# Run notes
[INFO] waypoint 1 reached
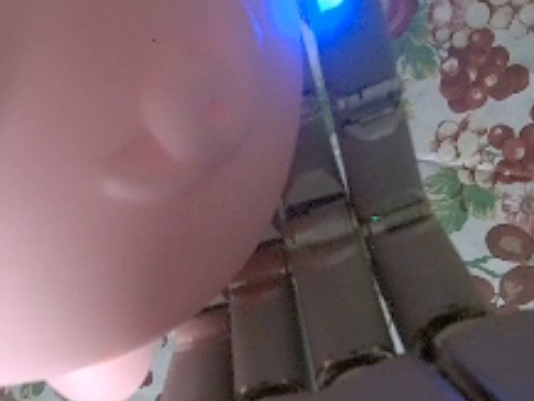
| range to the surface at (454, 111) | 45.1 cm |
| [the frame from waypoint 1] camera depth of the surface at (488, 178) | 44.4 cm |
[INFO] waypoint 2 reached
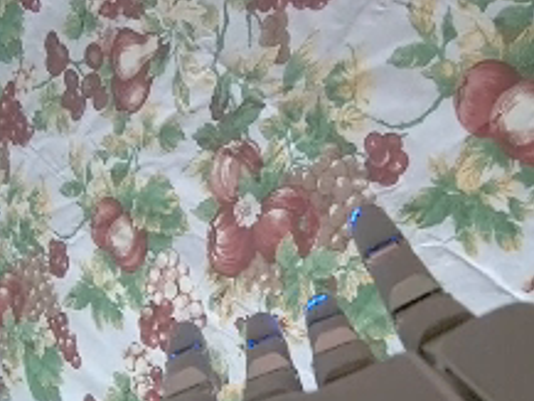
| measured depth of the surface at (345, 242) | 50.3 cm |
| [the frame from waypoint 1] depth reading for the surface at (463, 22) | 45.0 cm |
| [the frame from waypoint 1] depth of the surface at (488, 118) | 44.4 cm |
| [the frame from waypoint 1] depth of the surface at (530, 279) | 43.2 cm |
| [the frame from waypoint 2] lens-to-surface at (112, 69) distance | 65.0 cm |
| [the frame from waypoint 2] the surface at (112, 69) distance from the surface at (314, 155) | 27.5 cm |
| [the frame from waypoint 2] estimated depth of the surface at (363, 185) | 50.0 cm |
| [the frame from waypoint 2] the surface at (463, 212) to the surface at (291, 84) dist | 19.5 cm |
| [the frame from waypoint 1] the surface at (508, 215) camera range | 43.8 cm |
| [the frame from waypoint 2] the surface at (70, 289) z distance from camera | 65.8 cm |
